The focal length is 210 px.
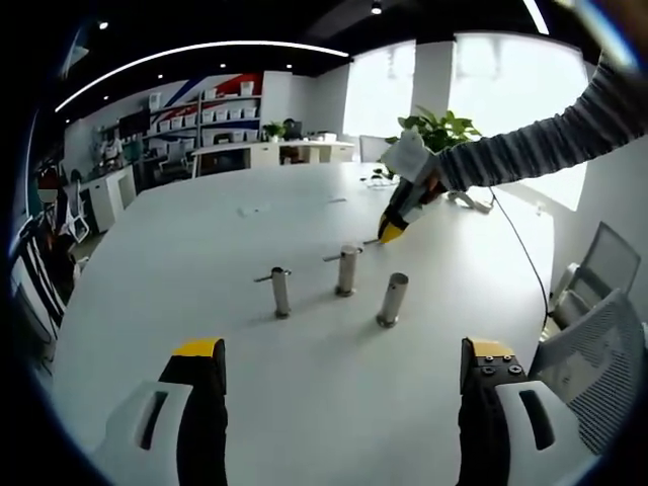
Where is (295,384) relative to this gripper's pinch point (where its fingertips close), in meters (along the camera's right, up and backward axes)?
(-0.043, -0.067, -0.050)

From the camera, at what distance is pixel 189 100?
323.0 cm

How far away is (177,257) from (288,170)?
2.433 feet

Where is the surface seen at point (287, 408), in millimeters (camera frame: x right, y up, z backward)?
(-44, -139, -143)

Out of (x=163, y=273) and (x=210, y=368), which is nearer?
(x=210, y=368)

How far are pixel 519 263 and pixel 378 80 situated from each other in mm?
3944

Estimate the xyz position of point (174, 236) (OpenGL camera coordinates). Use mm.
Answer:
(-351, 24, -364)

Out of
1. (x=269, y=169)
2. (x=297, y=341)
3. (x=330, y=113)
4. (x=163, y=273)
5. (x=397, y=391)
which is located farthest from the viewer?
(x=330, y=113)

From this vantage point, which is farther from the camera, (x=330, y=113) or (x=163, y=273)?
(x=330, y=113)

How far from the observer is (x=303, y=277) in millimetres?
302

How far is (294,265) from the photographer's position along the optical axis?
32.4 centimetres

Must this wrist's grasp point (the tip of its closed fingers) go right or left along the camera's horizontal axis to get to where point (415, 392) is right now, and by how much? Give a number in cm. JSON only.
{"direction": "right", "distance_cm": 7.1}

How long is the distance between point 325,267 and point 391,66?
3928 mm

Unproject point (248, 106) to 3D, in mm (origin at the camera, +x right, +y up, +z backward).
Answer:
(-2107, 3324, -3959)

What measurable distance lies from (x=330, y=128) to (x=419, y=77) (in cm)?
268.6

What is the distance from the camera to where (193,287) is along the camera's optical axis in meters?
0.254

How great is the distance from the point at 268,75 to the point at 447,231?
5.696 metres

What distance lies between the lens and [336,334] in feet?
0.728

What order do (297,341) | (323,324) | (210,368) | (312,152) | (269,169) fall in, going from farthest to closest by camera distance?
(312,152) > (269,169) > (323,324) > (297,341) > (210,368)

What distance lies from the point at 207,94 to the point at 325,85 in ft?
9.358

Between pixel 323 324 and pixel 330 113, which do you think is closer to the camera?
pixel 323 324

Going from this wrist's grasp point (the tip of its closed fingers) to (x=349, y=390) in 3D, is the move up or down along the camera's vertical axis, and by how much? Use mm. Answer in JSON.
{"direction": "down", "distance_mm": 72}

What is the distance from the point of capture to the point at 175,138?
3358 mm

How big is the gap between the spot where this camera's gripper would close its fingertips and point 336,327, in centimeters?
12.0

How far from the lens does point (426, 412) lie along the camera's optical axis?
14.2 cm

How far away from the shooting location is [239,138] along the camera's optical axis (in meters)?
4.155

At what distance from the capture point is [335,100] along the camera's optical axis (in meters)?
4.014
